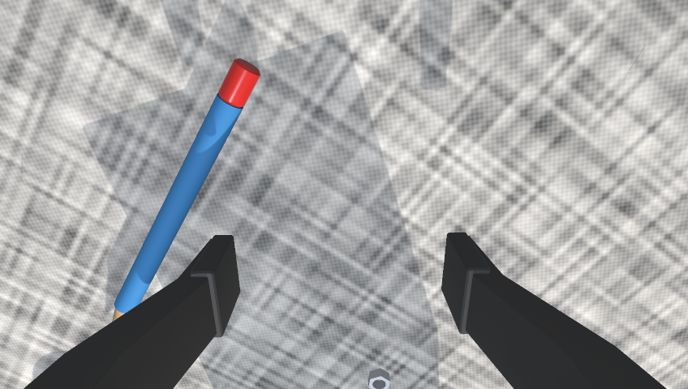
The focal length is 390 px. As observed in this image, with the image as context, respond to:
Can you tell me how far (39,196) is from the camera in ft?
0.52

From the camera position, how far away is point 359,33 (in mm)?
129

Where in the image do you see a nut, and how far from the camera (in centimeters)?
[377,376], 18.5 centimeters

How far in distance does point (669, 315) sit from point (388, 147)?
0.15 meters

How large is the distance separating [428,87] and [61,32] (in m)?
0.13

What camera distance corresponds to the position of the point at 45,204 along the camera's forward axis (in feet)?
0.52

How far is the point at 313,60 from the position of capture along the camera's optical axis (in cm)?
13.3

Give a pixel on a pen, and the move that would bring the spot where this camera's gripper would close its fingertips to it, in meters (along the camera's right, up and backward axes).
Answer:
(188, 181), offset (-0.056, 0.028, -0.012)

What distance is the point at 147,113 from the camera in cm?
14.2

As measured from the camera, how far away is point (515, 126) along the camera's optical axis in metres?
0.14

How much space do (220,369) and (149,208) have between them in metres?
0.09

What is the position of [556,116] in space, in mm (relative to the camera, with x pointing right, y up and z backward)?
(76, 28, -138)

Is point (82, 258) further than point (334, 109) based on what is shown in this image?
Yes

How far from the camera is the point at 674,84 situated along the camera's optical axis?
0.13m

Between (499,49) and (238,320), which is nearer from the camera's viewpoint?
(499,49)

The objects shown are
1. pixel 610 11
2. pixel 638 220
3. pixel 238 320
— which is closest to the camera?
pixel 610 11

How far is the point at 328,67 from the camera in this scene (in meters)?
0.13

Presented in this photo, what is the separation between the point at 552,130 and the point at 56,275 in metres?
0.22

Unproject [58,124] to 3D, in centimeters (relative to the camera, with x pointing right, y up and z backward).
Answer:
(-10.7, 2.6, -14.5)
